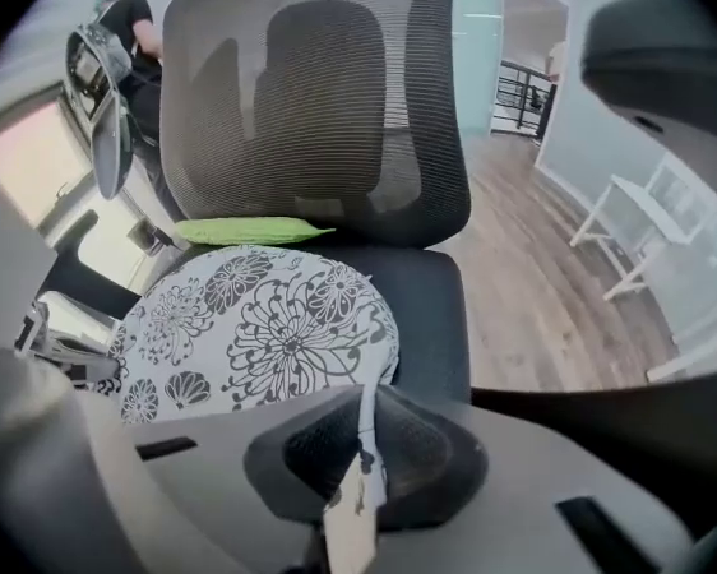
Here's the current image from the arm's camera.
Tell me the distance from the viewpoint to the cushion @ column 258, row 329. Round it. 17 centimeters.
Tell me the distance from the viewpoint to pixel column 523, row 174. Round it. 107 centimeters.
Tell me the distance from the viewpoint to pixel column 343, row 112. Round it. 15 centimeters.
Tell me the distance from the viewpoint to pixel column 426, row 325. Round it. 16 centimeters.
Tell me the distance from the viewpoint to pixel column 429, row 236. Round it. 22 centimeters.
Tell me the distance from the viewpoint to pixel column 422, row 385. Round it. 13 centimeters.
